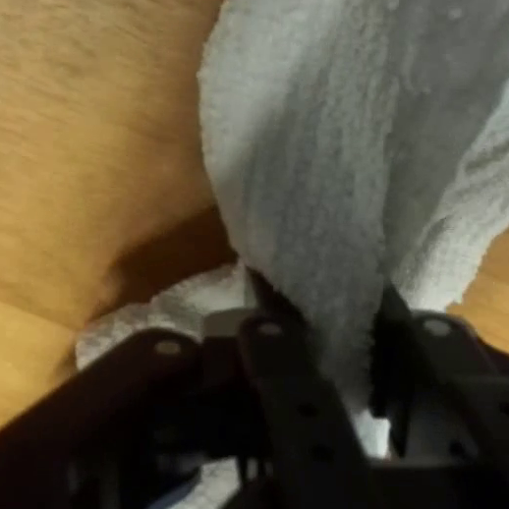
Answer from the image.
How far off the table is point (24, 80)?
0.000 m
